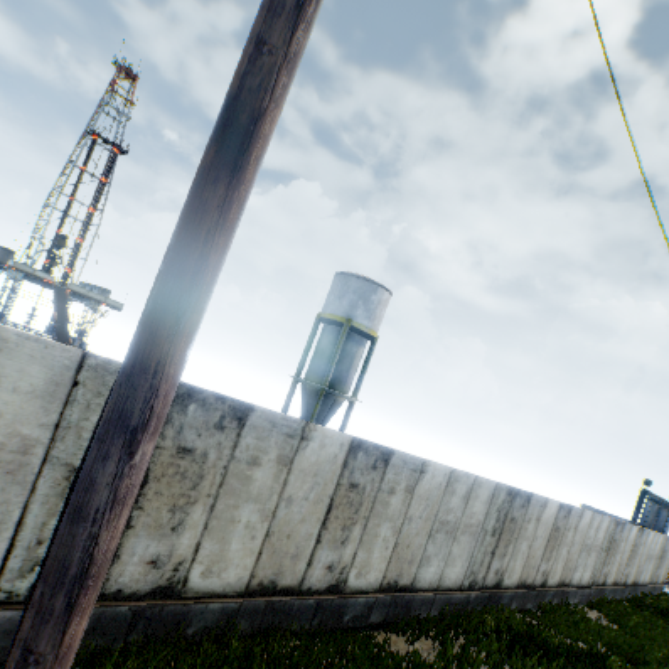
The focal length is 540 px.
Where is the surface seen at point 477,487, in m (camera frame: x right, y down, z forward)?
(3.52, 3.82, 13.00)

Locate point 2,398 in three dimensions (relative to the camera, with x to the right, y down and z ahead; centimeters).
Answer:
(-343, 68, 552)

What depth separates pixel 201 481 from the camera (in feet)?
24.1

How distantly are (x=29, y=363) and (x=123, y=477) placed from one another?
4.50 metres

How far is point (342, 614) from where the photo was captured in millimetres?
10021

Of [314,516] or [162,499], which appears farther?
[314,516]

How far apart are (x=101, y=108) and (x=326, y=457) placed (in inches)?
2916

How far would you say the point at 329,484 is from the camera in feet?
30.2

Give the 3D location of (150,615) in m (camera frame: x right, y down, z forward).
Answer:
(-2.52, 3.87, 7.06)

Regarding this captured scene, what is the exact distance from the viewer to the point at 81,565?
1833mm

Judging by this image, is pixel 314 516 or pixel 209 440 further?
pixel 314 516

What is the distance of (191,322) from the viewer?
1.99m

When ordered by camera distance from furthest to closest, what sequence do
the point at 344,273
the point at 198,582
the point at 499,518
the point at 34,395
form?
the point at 344,273 → the point at 499,518 → the point at 198,582 → the point at 34,395

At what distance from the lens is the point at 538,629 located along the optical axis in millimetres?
14152

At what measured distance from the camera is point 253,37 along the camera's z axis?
211cm

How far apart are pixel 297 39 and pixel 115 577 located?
6743 millimetres

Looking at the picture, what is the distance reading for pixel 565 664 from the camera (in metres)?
12.4

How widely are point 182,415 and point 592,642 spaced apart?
49.2 feet

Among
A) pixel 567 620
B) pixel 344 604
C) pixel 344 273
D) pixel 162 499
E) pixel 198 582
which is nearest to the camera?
pixel 162 499

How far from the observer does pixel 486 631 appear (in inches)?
496

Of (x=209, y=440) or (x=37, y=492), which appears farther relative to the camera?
(x=209, y=440)

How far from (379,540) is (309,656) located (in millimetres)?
2801

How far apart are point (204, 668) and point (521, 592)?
41.2 ft
